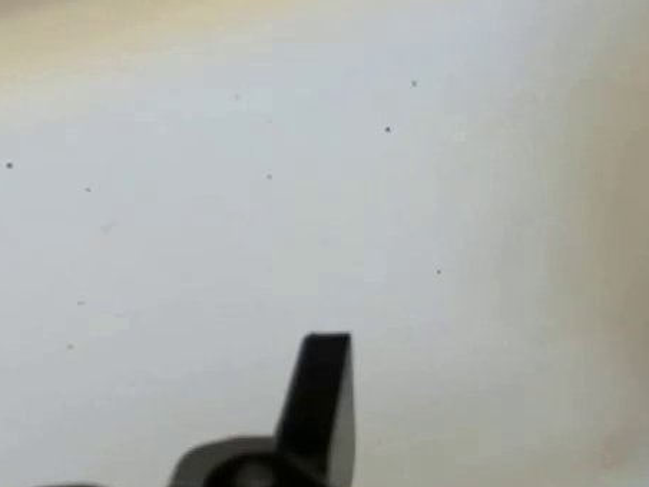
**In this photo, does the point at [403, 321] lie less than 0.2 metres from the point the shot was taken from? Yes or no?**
No

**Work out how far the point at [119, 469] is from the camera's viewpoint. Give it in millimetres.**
Around 321 millimetres

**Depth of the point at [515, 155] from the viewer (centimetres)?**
Around 30 centimetres

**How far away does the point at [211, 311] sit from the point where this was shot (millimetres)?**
Around 305 millimetres

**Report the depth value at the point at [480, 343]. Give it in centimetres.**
Around 33 centimetres

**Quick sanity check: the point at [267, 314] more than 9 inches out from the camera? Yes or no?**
Yes

